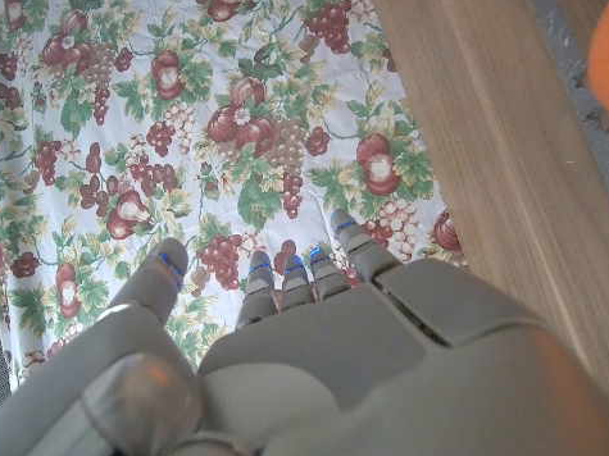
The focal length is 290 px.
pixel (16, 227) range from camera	52 centimetres.
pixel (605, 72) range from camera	13 centimetres.
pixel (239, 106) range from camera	52 centimetres.
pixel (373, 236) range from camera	47 centimetres.
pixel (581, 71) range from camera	21 centimetres.
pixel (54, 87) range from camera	56 centimetres.
